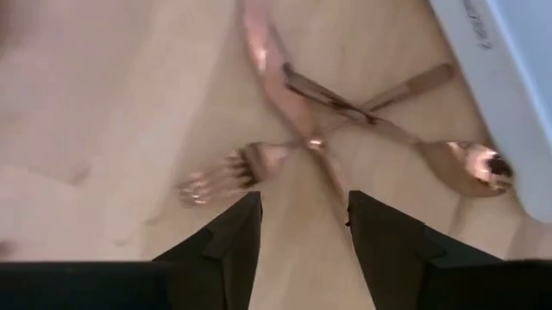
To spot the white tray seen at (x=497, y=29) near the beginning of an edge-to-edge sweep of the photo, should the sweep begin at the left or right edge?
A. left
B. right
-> B
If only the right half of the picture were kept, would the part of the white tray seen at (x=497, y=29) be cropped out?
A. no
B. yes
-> A
